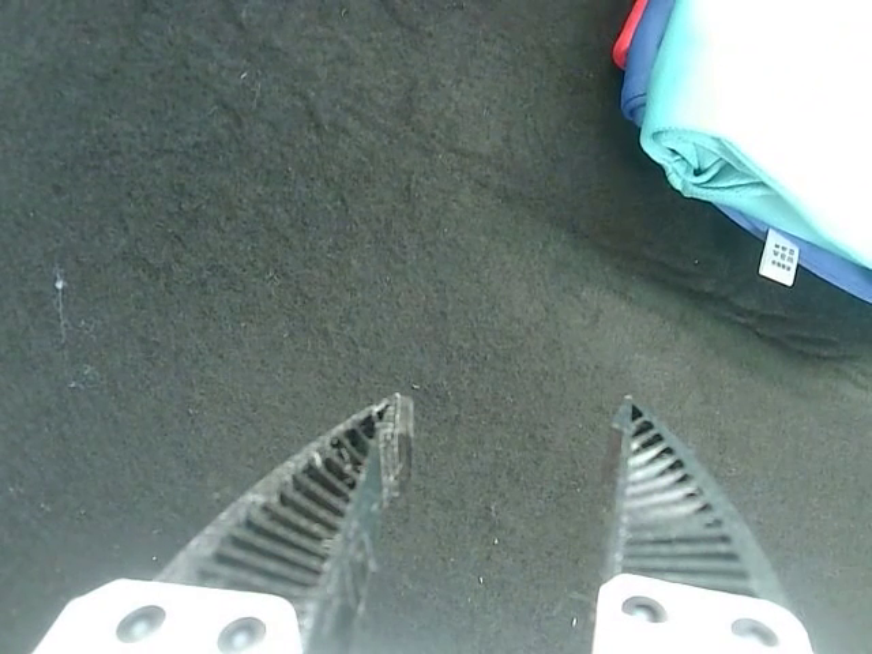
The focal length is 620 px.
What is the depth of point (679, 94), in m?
0.199
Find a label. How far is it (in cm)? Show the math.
Position in the image: (777, 258)
Opposite edges: (774, 281), (785, 239)
Size in pixels = sqrt((785 - 774)^2 + (281 - 239)^2) = 43 px
True size: about 1.7 cm
Depth = focal length * true size / size in pixels = 620 * 1.7 / 43 = 24.5 cm
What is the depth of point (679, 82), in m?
0.201
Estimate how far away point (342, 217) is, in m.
0.232
